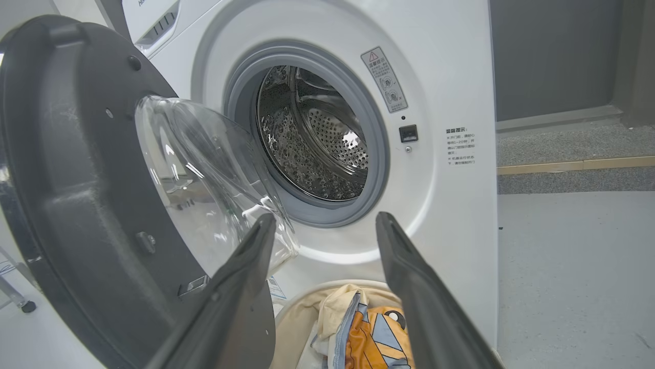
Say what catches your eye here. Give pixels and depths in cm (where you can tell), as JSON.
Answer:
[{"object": "small caster", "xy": [25, 307]}, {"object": "wooden strip", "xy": [573, 165], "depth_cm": 83.3}]

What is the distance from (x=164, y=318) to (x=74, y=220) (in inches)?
3.16

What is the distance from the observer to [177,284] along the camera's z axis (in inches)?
7.29

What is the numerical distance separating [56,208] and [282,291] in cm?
70.4

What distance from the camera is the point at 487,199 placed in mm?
338

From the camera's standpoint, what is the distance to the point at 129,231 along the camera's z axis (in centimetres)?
16.3

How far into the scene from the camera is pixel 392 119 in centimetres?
36.4

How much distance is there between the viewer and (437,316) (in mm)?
66

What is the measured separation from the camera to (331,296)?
1.577 ft

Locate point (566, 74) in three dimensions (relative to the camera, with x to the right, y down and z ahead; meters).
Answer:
(1.019, -0.549, 1.013)

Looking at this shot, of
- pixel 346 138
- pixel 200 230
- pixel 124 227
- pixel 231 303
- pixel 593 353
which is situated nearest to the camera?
pixel 231 303

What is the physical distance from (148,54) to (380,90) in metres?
0.51

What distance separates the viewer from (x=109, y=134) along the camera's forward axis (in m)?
0.19

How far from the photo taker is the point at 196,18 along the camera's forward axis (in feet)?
1.35

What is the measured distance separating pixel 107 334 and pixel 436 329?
7.39 inches

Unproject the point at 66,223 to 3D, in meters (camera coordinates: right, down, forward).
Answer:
(-0.154, 0.012, 0.143)

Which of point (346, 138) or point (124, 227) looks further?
point (346, 138)

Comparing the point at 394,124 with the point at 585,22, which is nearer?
the point at 394,124
